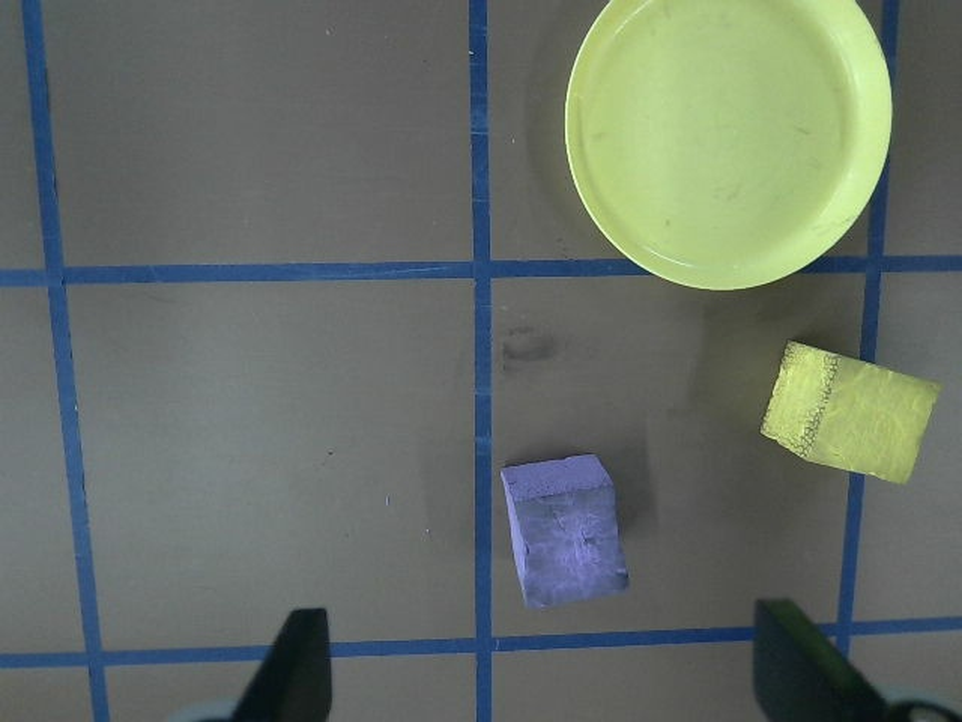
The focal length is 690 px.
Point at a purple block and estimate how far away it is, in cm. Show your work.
Location: (564, 530)
Edge pixels: (554, 458), (576, 601)
Span in the image = √((576 - 554)² + (601 - 458)²) = 145 px
Actual span ≈ 8.2 cm
Depth = focal length · actual span / span in the image = 690 · 8.2 / 145 = 39.0 cm
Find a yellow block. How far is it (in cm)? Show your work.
Location: (850, 411)
Edge pixels: (832, 467), (864, 362)
Span in the image = √((864 - 832)² + (467 - 362)²) = 110 px
Actual span ≈ 5.8 cm
Depth = focal length · actual span / span in the image = 690 · 5.8 / 110 = 36.4 cm
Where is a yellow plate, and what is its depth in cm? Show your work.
Location: (729, 139)
Edge pixels: (565, 145), (889, 145)
Span in the image = 889 - 565 = 324 px
Actual span ≈ 18.1 cm
Depth = focal length · actual span / span in the image = 690 · 18.1 / 324 = 38.5 cm
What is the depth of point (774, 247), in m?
0.40
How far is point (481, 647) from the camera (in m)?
0.44
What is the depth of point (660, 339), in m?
0.42
